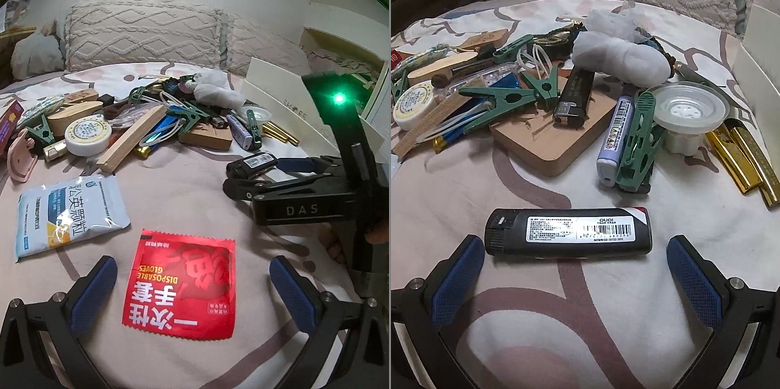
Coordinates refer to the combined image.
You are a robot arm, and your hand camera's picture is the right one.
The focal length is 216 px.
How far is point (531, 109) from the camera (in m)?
0.137
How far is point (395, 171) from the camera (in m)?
0.129
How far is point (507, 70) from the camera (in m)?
0.153
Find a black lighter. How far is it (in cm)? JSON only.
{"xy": [568, 231], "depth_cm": 9.3}
